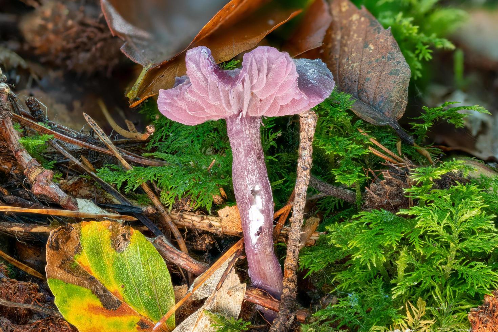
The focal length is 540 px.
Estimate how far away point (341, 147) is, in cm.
14.9
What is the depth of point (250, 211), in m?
0.143
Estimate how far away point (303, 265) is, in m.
0.141
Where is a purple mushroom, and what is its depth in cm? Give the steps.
Pixel: (243, 130)
Edge pixels: (245, 54), (263, 289)
Apparent size = sqrt((263 - 245)^2 + (289 - 54)^2) = 236 px
Physical size ≈ 6.0 cm
Depth = focal length * physical size / apparent size = 540 * 6.0 / 236 = 13.7 cm
